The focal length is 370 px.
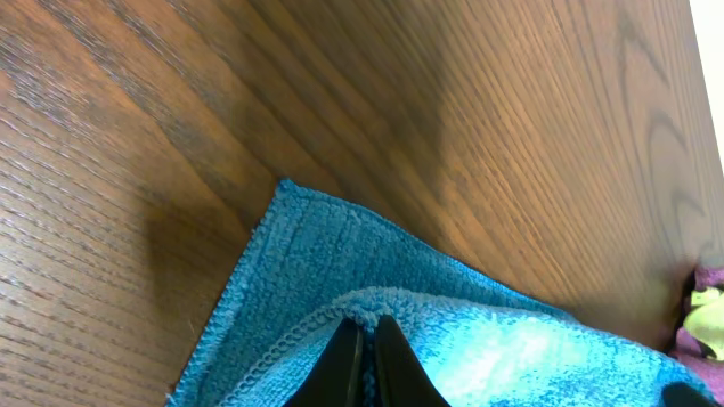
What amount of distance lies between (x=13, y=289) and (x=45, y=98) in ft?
0.163

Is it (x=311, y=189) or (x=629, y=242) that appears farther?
(x=629, y=242)

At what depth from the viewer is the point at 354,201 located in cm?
14.8

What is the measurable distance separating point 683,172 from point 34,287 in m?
0.475

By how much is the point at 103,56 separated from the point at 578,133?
9.77 inches

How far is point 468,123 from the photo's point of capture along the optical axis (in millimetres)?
178

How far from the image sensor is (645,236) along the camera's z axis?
0.324 m

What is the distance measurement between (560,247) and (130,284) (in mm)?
241

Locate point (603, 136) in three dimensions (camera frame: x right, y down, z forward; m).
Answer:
(0.168, -0.047, 0.253)

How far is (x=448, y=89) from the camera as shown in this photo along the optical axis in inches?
6.58

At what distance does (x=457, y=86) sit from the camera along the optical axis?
0.170m

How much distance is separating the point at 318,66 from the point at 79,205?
8.4 cm

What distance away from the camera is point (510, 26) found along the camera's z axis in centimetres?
18.3

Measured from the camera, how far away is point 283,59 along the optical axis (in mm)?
124

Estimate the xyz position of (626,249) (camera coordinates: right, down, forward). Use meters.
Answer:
(0.221, 0.038, 0.305)

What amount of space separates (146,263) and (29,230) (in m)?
0.029

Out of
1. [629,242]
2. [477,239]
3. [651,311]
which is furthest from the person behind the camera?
[651,311]

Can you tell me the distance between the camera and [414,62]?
154mm

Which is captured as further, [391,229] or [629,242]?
[629,242]

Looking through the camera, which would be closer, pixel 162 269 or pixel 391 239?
pixel 162 269

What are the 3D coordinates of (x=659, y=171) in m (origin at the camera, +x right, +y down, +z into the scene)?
(0.261, -0.028, 0.319)

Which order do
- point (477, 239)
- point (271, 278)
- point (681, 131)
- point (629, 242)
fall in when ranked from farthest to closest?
1. point (681, 131)
2. point (629, 242)
3. point (477, 239)
4. point (271, 278)

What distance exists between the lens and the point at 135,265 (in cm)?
11.0
